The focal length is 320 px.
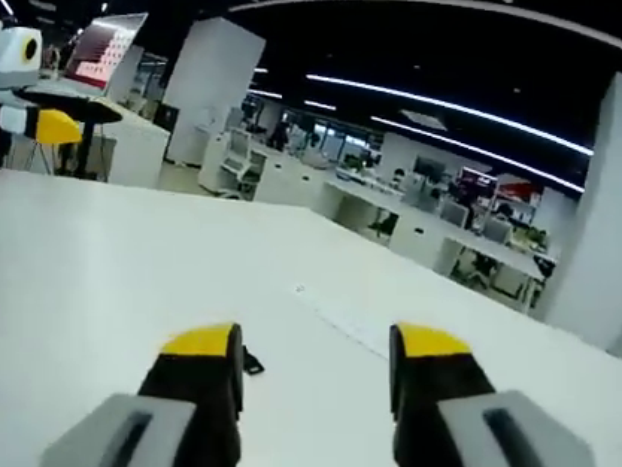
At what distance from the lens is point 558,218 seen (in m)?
3.098

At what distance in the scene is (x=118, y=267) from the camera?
368 millimetres

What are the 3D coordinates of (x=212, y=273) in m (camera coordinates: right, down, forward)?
(-0.150, 0.064, 0.470)

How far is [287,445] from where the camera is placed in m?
0.224

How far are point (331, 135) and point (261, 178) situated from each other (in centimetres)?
176.4

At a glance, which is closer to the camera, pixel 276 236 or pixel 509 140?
pixel 276 236

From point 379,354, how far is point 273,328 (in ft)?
0.491

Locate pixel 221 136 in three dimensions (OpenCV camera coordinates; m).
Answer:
(-0.989, -1.046, 3.270)

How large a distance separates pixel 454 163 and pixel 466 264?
1.338 meters

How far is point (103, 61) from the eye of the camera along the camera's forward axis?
61.1 cm

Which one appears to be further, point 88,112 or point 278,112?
point 278,112

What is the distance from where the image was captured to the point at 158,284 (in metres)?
0.381

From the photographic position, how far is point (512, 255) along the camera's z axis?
216.8 cm

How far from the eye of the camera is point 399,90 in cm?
363.0

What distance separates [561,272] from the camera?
1765 millimetres

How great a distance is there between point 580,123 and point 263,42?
4.294m
